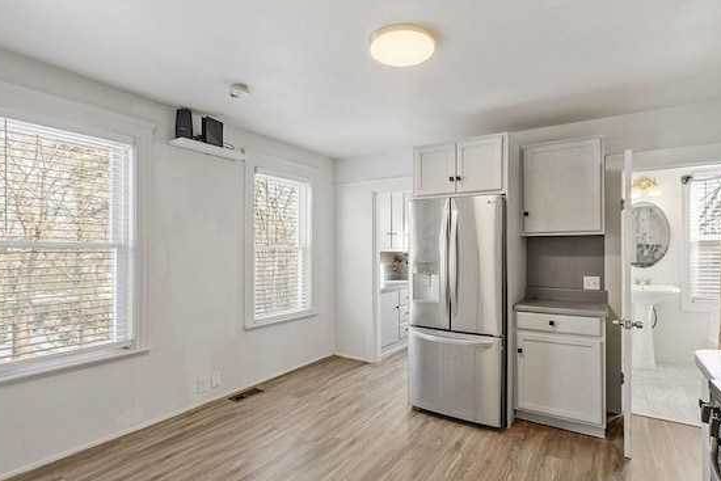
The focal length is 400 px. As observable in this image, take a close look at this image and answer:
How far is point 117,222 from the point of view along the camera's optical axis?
2.93m

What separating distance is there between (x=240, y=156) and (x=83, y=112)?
1.24 meters

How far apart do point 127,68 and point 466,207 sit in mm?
2480

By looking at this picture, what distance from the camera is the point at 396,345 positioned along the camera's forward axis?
5.34m

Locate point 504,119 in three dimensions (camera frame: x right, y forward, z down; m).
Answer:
(1.24, 3.36, -1.04)

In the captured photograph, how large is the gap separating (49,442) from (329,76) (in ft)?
9.50

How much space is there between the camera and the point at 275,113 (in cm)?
337

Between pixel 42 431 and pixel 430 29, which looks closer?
pixel 430 29

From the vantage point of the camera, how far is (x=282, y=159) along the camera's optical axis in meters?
4.29

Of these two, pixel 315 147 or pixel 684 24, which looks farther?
pixel 315 147

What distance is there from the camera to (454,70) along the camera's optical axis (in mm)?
2478

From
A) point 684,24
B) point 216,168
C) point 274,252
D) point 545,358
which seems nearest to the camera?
point 684,24

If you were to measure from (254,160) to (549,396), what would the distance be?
333cm

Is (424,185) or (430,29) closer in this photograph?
(430,29)

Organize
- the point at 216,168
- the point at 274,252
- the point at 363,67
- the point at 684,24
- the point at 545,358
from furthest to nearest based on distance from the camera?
1. the point at 274,252
2. the point at 216,168
3. the point at 545,358
4. the point at 363,67
5. the point at 684,24

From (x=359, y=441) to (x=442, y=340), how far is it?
980 millimetres

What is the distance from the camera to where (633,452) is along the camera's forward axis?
255 centimetres

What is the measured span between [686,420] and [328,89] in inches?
148

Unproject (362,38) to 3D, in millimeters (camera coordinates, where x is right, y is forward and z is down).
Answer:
(15, 2130, -1075)

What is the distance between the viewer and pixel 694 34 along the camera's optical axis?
6.44 ft

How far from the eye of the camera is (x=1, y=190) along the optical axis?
241 centimetres

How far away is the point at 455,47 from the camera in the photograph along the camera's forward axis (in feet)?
7.22

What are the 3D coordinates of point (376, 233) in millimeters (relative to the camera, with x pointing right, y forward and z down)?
(204, 4713, -77)
